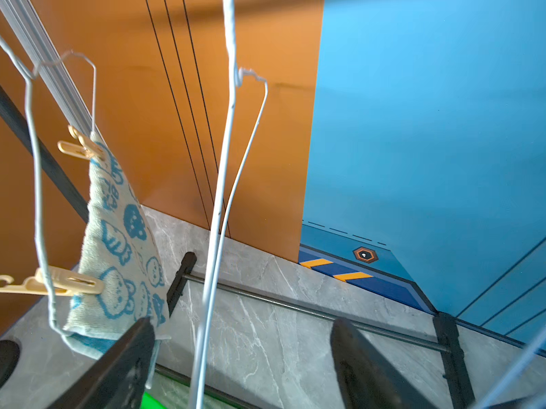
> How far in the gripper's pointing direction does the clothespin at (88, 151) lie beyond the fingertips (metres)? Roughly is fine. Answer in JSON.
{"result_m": 0.22}
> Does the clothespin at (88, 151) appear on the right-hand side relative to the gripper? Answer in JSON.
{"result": false}
